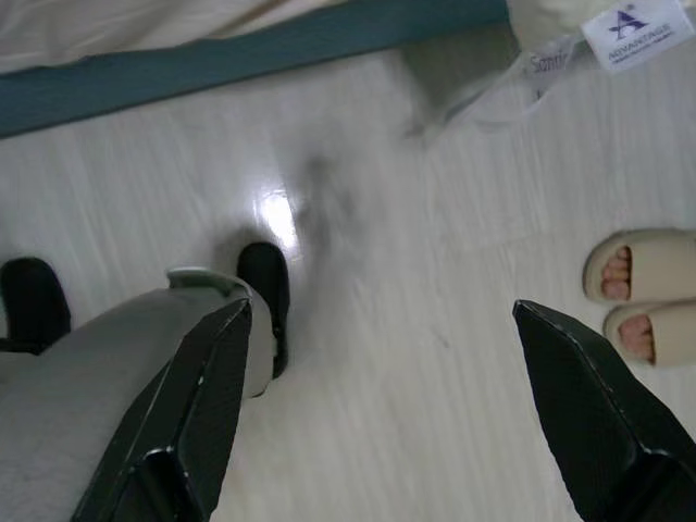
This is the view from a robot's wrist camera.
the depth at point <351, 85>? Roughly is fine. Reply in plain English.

The depth is 60 cm.

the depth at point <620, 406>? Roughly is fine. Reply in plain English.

The depth is 7 cm.

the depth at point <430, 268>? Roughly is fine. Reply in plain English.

The depth is 64 cm.

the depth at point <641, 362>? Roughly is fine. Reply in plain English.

The depth is 67 cm.

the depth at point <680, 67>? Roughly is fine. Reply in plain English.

The depth is 64 cm.

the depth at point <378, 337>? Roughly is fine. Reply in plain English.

The depth is 65 cm.

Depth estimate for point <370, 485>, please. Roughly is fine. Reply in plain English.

It's roughly 67 cm from the lens.

